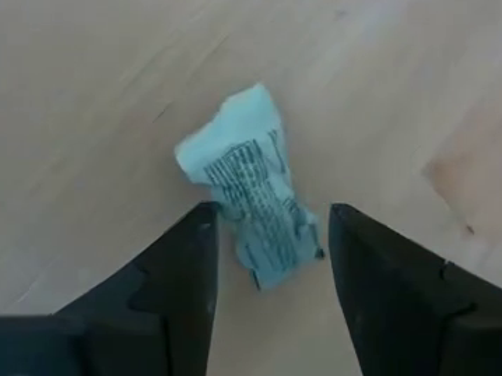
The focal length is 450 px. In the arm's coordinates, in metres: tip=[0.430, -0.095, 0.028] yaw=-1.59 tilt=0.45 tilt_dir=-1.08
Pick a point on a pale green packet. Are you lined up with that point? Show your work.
Pale green packet: at (232, 154)
Spot straight below the gripper: (273, 220)
Error right in the picture ≈ -0.010 m
Error up in the picture ≈ 0.017 m
Picture right, in the arm's axes = (cos(yaw), sin(yaw)) = (cos(-1.59), sin(-1.59)) = (-0.019, -1.000)
Picture up, in the arm's axes = (-sin(yaw), cos(yaw)) = (1.000, -0.019)
Move = error right × picture right + error up × picture up = -0.010 × (-0.019, -1.000) + 0.017 × (1.000, -0.019) = (0.017, 0.010) m
Target = tip + move = (0.430, -0.095) + (0.017, 0.010) = (0.447, -0.085) m
Length of the move = √(0.017² + 0.010²) = 0.01972 m
Lined up (within 0.02 m)? 0.01972 < 0.02, so yes
